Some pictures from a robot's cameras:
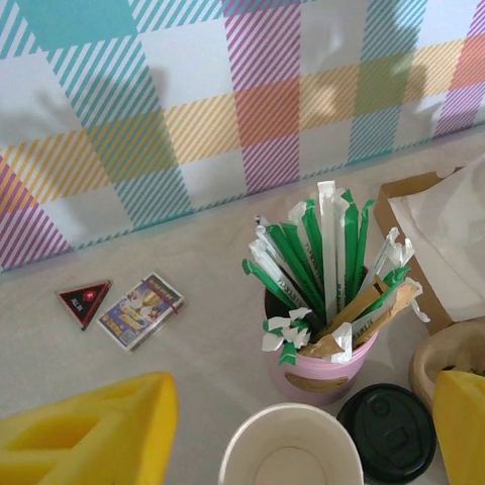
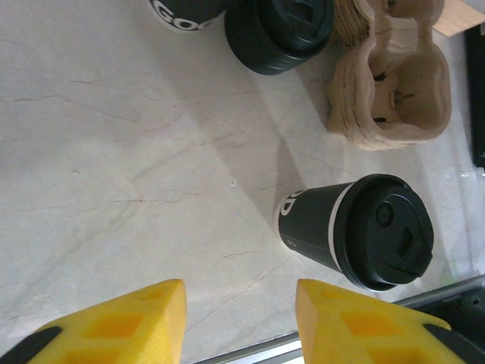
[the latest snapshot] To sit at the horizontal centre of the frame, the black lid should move left.
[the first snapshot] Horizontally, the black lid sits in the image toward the right.
